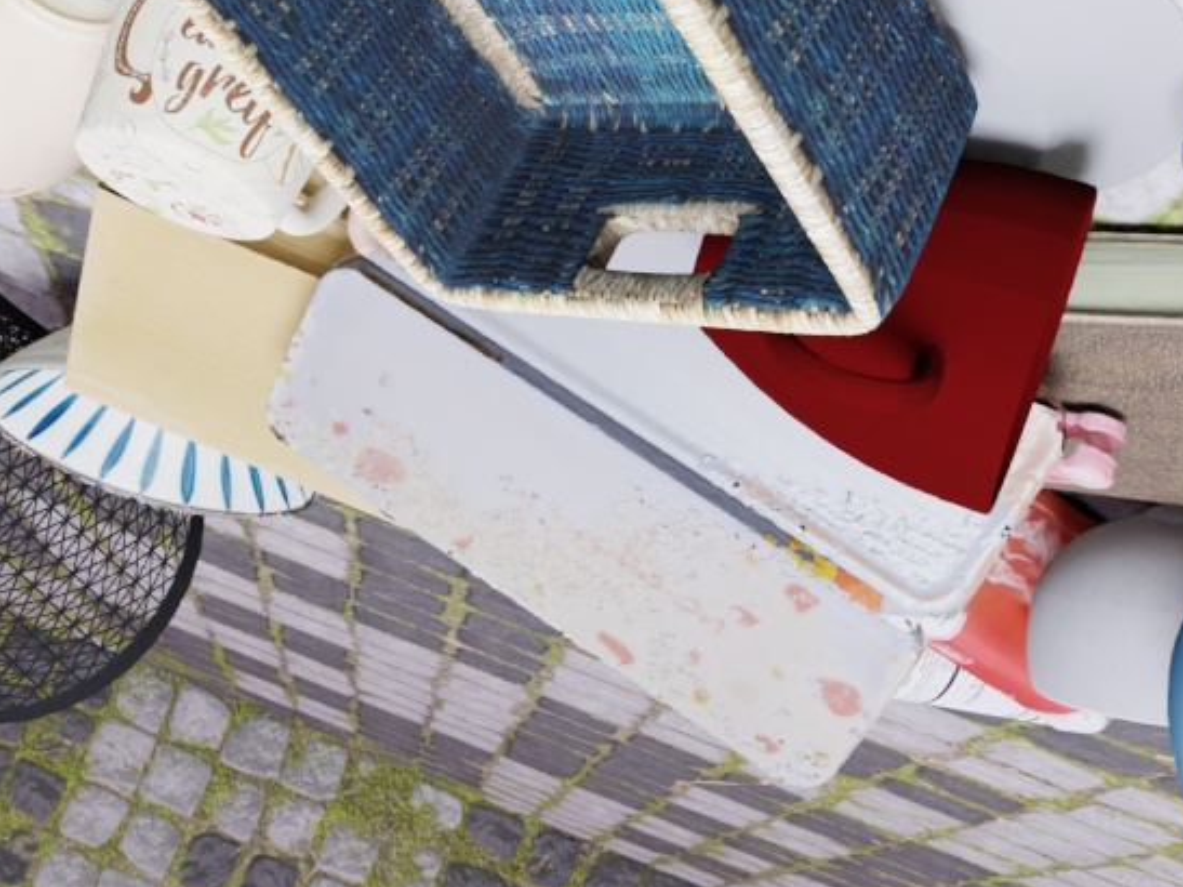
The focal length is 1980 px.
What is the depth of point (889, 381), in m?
0.458
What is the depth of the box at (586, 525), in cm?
60.2
